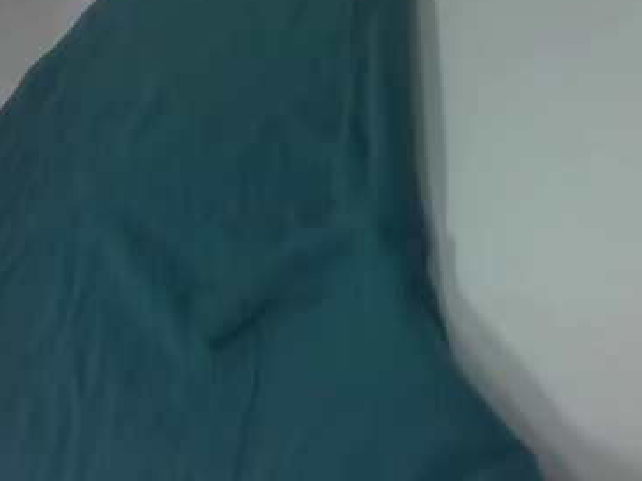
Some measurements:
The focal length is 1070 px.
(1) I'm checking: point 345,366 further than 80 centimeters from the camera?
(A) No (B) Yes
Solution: A
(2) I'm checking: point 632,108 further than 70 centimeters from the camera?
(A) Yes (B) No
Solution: B
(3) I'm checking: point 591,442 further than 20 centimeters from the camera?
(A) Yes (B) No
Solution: A
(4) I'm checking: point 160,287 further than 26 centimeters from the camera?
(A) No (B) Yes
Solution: B
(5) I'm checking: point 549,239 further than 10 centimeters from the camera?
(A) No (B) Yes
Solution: B
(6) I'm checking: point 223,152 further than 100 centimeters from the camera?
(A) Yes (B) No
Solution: B
